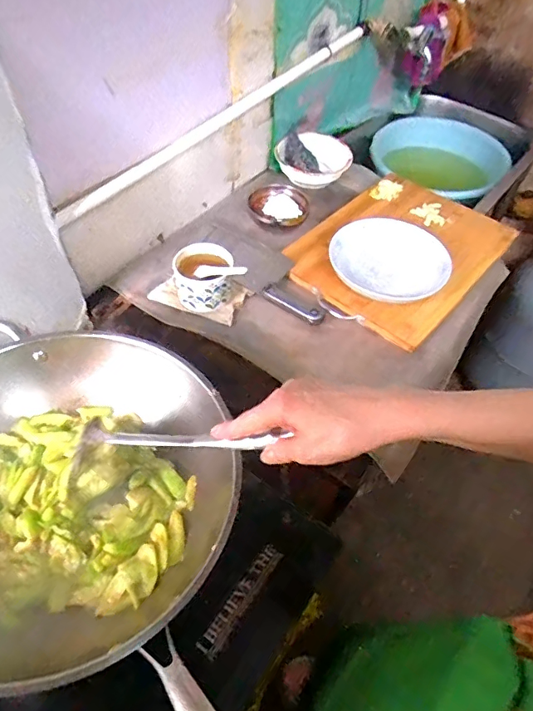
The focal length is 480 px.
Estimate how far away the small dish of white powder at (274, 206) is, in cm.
88.7
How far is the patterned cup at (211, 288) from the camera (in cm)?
74.8
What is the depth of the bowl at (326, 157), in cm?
98.9
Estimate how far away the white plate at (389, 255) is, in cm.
77.2
